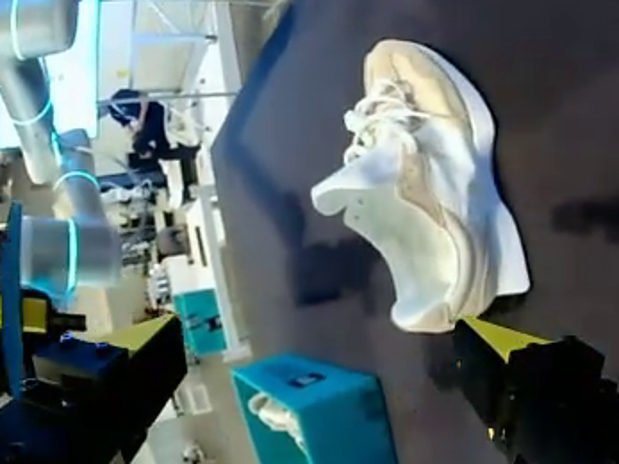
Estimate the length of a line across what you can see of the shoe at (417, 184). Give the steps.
Actual span ≈ 14.7 cm
Opposite edges: (344, 221), (491, 148)
Span in pixels = √((491 - 344)² + (221 - 148)²) = 164 px
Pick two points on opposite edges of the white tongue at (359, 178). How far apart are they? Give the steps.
Actual span ≈ 7.9 cm
Opposite edges: (314, 206), (400, 155)
Span in pixels = √((400 - 314)² + (206 - 155)²) = 100 px
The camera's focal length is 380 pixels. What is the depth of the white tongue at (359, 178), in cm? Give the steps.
Depth = focal length × actual span / span in pixels = 380 × 7.9 / 100 = 30.0 cm
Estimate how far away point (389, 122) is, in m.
0.312
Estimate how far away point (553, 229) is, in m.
0.271
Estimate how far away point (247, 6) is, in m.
2.924
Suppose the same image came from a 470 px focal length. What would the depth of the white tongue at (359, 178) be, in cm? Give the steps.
Depth = focal length × actual span / span in pixels = 470 × 7.9 / 100 = 37.1 cm
